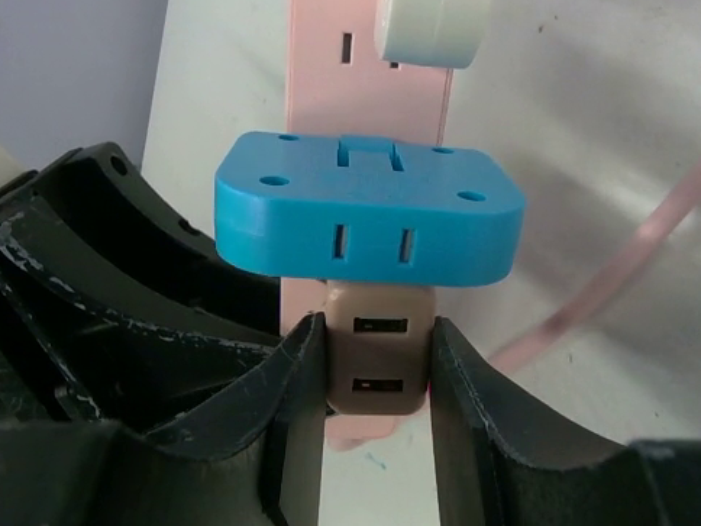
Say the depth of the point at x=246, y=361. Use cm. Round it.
approximately 18 cm

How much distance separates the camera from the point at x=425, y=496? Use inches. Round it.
approximately 10 in

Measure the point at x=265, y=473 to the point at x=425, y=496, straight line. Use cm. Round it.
approximately 21 cm

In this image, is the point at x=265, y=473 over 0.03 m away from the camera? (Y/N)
Y

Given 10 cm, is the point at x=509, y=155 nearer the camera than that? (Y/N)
N

